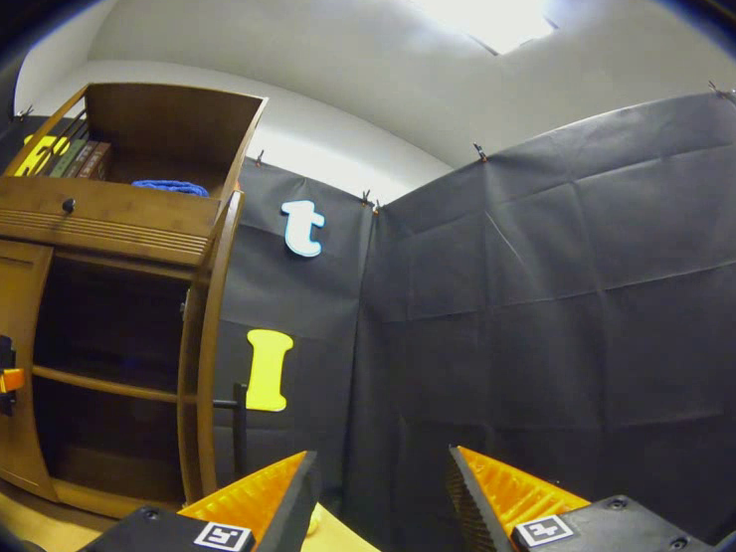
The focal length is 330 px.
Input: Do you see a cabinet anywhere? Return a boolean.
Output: true
